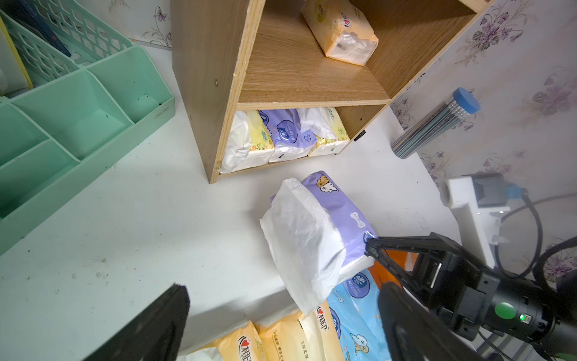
Does the gripper lie to the right of the blue pack @ (359,344) in the frame? no
Based on this camera view, which vertical direction (down or up) increases the gripper's clearance from the blue pack @ (359,344)? up
Is it the purple pack @ (355,229) or the pale yellow pack @ (339,25) that is closer to the gripper's fingertips? purple pack
